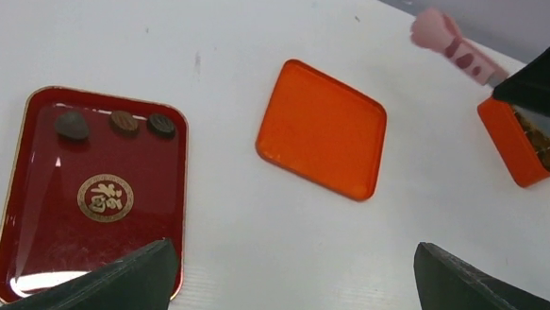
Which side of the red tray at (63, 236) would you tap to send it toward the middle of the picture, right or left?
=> left
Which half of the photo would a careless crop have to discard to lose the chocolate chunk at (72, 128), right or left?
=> left
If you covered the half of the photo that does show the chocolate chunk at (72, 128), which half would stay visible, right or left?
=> right
